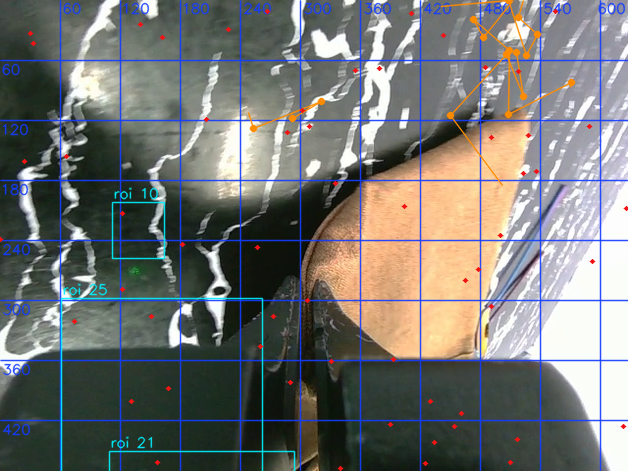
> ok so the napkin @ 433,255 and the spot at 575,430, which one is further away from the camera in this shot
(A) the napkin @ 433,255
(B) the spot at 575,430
A
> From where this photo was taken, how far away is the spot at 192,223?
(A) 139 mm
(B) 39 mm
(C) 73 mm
A
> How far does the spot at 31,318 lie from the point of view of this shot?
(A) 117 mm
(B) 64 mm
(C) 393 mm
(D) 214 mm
A
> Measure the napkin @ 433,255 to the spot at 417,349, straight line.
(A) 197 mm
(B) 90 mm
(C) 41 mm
B
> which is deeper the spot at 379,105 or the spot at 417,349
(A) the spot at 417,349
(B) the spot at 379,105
A
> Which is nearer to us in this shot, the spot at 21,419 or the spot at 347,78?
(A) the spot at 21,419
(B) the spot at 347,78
A
